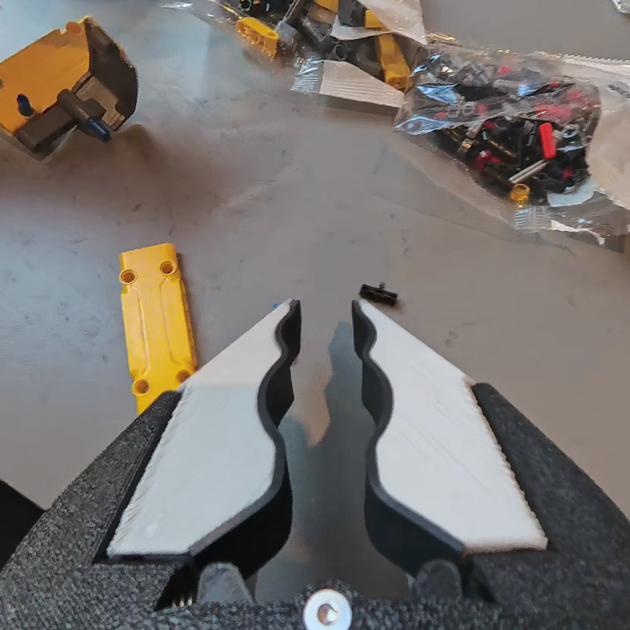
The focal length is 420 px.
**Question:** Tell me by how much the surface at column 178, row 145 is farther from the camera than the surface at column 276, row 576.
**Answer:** 7.2cm

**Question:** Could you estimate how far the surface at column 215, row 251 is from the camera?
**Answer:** 19.2cm

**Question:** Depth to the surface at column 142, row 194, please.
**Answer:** 20.3cm

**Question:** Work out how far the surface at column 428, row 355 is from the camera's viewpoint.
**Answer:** 10.6cm

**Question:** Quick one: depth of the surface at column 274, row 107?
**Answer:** 22.1cm

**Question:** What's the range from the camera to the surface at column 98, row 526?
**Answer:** 6.5cm

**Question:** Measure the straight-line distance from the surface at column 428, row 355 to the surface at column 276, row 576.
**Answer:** 10.0cm

